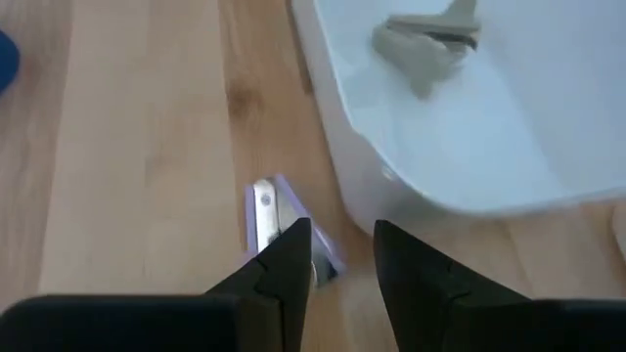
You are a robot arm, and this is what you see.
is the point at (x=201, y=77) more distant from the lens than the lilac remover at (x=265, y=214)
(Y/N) Y.
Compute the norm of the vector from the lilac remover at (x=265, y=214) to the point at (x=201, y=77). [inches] 3.7 inches.
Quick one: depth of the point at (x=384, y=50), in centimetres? 18.6 centimetres.
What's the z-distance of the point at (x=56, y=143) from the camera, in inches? 6.4 inches.
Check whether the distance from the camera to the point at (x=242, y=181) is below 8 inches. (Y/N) Y.
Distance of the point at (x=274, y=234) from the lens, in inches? 5.5 inches.
